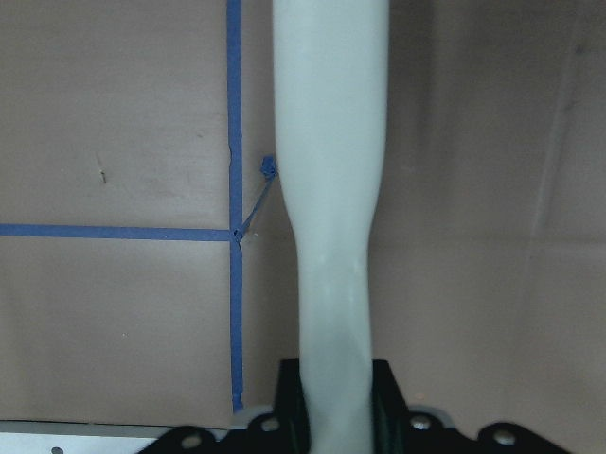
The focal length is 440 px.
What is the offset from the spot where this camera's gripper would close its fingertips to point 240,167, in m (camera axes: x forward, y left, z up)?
(0.176, 0.063, 0.104)

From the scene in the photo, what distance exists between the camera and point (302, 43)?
0.477 feet

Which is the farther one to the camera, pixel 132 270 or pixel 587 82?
pixel 132 270

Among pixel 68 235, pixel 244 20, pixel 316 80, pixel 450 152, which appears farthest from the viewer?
pixel 68 235

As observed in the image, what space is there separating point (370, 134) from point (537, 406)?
1.214ft

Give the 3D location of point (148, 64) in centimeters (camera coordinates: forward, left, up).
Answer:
(31.5, 11.3, 11.8)

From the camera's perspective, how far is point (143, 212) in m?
0.348

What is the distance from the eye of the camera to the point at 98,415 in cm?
40.6

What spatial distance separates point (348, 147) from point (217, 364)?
0.980ft

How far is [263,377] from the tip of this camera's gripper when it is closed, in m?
0.250

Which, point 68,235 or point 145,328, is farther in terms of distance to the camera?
point 145,328

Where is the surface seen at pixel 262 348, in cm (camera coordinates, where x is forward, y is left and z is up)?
(38.4, 3.7, -10.5)

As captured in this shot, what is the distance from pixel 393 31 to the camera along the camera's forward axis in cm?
30.8

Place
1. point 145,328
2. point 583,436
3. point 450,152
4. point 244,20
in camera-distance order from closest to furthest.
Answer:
point 244,20, point 450,152, point 145,328, point 583,436

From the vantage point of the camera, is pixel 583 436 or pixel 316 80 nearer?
pixel 316 80

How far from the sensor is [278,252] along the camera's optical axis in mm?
357

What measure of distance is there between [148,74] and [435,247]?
0.255 metres

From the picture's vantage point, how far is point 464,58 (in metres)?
0.312

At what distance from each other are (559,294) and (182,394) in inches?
13.36

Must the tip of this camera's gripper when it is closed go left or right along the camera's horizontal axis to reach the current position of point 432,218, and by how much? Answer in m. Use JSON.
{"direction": "right", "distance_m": 0.088}

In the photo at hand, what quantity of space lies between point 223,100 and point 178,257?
0.430 ft

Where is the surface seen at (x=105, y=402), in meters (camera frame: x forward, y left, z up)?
(0.402, 0.183, -0.159)

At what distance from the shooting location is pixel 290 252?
0.357 m

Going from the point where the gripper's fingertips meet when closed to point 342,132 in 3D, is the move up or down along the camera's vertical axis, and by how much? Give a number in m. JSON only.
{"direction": "up", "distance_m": 0.089}

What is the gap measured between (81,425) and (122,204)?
0.728ft

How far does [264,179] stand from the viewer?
33.9cm

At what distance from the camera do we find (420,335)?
1.245 feet
